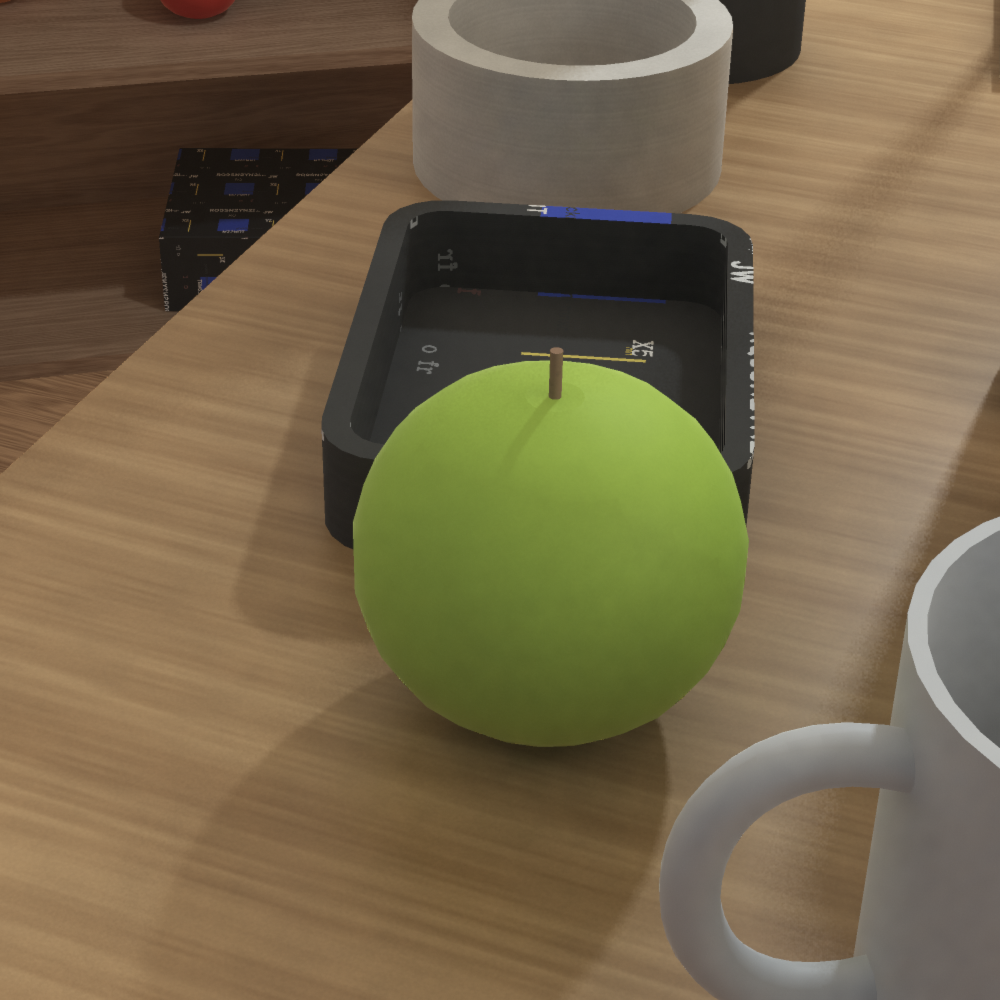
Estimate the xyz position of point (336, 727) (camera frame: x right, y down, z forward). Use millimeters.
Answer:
(-34, 47, 435)

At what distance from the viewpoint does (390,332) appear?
0.546 metres

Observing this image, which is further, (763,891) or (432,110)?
(432,110)

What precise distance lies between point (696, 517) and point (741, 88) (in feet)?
1.160

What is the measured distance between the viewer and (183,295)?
1.958 metres

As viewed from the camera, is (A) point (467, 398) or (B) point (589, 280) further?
(B) point (589, 280)

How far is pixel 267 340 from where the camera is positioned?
1.862ft

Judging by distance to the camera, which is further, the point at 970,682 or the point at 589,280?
the point at 589,280

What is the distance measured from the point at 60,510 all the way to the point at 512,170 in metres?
0.189

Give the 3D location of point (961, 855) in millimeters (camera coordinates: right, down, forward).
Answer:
(68, 53, 308)

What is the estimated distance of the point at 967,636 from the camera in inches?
13.87

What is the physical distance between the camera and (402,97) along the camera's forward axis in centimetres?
217.0

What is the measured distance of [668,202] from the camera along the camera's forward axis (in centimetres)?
63.0

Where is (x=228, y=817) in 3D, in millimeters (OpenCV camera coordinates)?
(-54, 63, 412)

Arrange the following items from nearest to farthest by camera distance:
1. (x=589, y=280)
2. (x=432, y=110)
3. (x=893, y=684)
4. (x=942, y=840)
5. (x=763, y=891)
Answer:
(x=942, y=840), (x=763, y=891), (x=893, y=684), (x=589, y=280), (x=432, y=110)

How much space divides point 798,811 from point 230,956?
116 millimetres

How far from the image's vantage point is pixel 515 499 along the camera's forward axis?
0.387 meters

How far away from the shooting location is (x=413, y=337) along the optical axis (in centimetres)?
56.4

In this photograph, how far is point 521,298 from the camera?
1.913ft

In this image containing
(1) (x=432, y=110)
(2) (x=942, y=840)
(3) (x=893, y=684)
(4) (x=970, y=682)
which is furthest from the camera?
(1) (x=432, y=110)

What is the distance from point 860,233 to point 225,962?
0.336 metres

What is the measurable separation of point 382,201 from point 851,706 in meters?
0.263

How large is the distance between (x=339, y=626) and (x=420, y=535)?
7.6 centimetres
